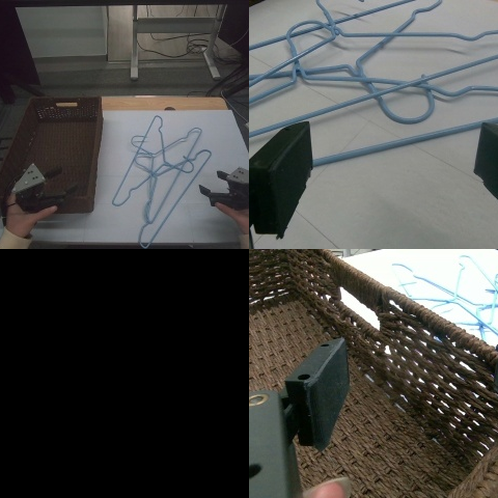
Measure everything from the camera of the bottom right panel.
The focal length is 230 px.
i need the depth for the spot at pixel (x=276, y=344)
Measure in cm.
30.8 cm.
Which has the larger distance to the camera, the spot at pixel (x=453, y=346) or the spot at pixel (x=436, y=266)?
The spot at pixel (x=436, y=266).
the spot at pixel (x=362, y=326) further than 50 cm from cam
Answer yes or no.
No.
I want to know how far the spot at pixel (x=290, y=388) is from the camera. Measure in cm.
8.0 cm.
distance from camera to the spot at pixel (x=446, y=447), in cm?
20.1 cm.
